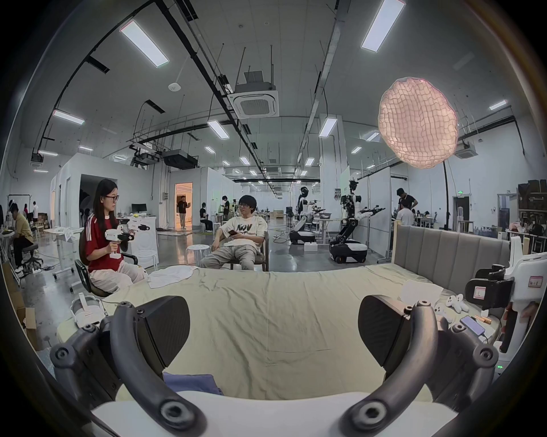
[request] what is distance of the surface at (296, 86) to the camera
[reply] About 4153mm.
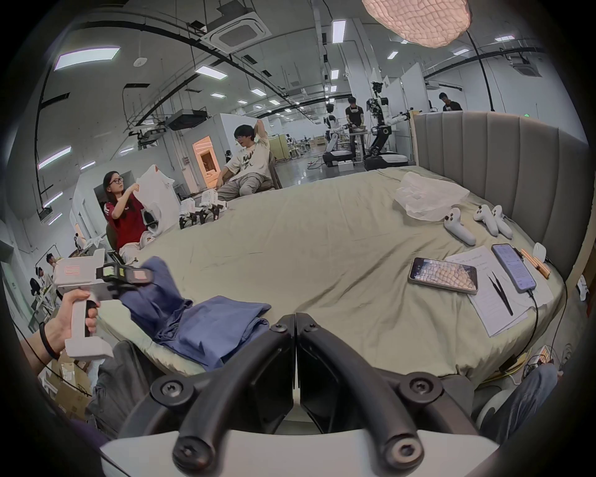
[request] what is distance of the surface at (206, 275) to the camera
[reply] About 488mm.
